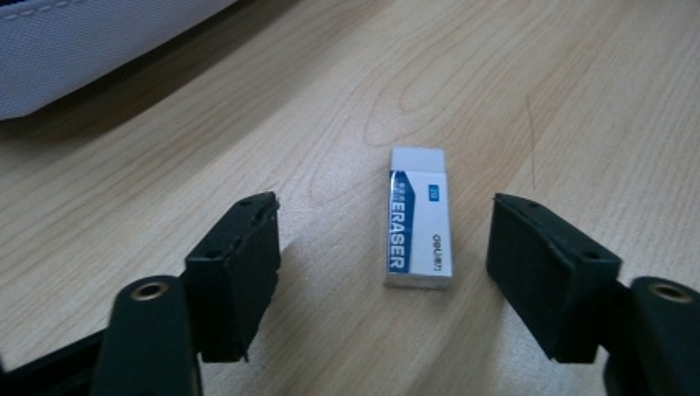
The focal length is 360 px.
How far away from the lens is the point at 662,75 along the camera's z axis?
0.15 metres

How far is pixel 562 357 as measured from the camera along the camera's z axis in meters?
0.07

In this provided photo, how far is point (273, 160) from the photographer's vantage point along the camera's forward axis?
0.12 meters

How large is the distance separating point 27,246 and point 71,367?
2.86 inches

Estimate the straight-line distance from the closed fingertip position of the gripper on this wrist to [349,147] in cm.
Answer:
3.1

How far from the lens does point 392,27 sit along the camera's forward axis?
163 millimetres

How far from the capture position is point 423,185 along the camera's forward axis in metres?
0.11

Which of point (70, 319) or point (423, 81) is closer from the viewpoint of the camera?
point (70, 319)

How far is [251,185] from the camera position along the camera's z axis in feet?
0.40

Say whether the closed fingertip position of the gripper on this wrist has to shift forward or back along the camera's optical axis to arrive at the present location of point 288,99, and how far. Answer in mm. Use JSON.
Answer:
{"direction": "forward", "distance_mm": 26}

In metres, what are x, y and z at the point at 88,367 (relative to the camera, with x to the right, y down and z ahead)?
(-0.045, 0.029, 0.061)

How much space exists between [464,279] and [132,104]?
0.448ft

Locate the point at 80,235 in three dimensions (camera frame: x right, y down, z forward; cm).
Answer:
(-8.4, 1.1, 11.1)

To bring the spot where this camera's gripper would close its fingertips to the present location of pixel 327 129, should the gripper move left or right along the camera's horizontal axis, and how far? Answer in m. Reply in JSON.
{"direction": "left", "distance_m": 0.018}

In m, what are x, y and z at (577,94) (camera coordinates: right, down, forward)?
(0.091, -0.042, 0.143)

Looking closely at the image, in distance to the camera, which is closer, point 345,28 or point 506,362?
point 506,362

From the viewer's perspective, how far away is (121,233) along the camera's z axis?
111mm

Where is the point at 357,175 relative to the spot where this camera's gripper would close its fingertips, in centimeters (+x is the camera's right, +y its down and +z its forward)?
(-0.7, -1.5, 0.9)

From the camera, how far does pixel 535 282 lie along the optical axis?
0.07 meters

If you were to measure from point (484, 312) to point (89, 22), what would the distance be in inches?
5.24

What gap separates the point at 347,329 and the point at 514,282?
45mm

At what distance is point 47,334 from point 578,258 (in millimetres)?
130

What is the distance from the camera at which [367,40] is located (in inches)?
6.23

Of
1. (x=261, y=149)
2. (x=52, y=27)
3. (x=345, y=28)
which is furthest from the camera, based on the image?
(x=345, y=28)

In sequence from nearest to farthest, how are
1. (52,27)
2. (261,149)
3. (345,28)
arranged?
1. (52,27)
2. (261,149)
3. (345,28)

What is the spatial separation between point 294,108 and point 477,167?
0.233 ft
